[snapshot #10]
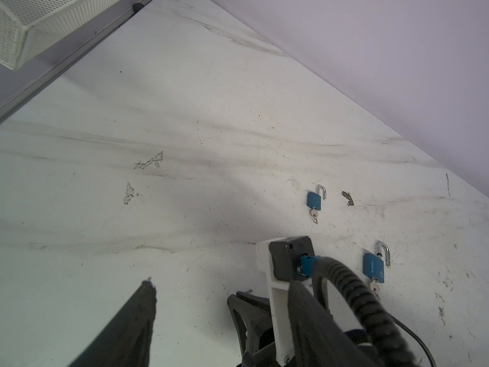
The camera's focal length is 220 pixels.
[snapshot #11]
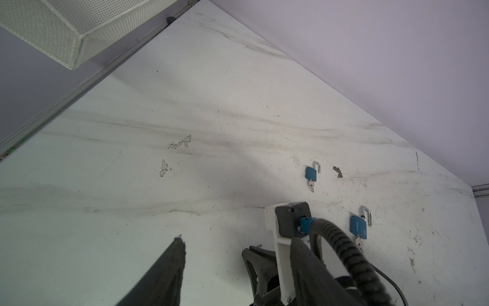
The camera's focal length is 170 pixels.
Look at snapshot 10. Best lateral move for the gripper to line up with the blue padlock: right.
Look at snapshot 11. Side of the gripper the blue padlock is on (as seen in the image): right
